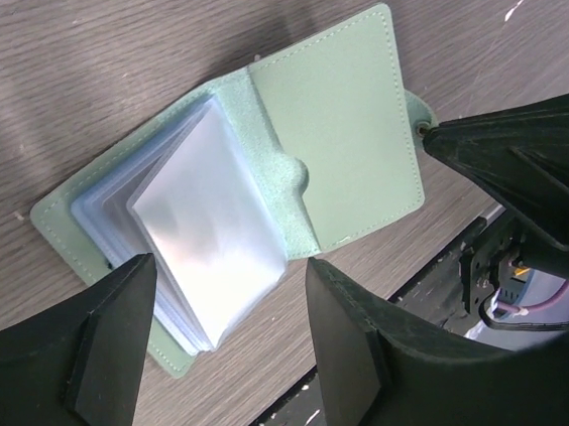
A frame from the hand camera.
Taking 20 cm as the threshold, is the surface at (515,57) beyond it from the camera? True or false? true
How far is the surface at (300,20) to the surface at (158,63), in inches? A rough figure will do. I get 3 in.
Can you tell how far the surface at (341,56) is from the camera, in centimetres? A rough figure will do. It's 18 cm away.
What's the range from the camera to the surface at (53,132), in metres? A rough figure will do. Maybe 0.14 m.
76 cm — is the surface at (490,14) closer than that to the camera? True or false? true
